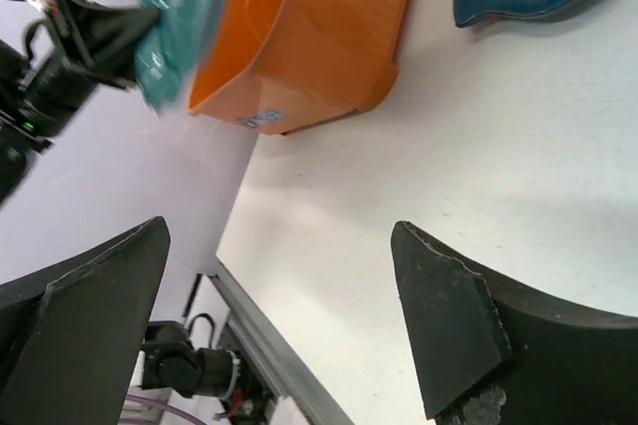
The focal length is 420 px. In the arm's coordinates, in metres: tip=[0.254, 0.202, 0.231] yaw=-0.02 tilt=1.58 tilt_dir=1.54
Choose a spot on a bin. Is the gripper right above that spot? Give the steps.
Bin: at (302, 53)
Going straight down, the gripper lands at: (600, 341)
Offset right in the image ≈ -0.100 m
Offset up in the image ≈ 0.305 m
Image right, in the arm's axes = (cos(yaw), sin(yaw)) = (cos(-0.02), sin(-0.02)) = (1.000, -0.020)
Image up, in the arm's axes = (-sin(yaw), cos(yaw)) = (0.020, 1.000)
Move = offset right * image right + offset up * image up = -0.100 * (1.000, -0.020) + 0.305 * (0.020, 1.000) = (-0.094, 0.307) m
Goal = tip + move = (0.254, 0.202) + (-0.094, 0.307) = (0.160, 0.509) m
Distance to move = sqrt((-0.094)^2 + 0.307^2) = 0.321 m
Lined up (within 0.02 m)? 0.321 >= 0.02, so no
